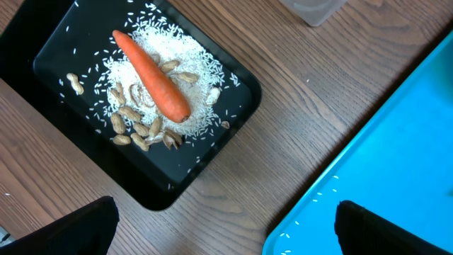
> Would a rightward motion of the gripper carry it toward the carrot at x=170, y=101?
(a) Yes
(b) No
b
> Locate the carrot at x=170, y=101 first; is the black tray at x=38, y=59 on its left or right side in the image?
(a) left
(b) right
a
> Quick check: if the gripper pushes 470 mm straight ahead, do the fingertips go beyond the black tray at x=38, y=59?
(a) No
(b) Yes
b
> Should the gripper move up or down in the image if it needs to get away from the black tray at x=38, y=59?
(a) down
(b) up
a
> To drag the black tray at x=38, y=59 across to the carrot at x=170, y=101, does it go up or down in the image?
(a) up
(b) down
b
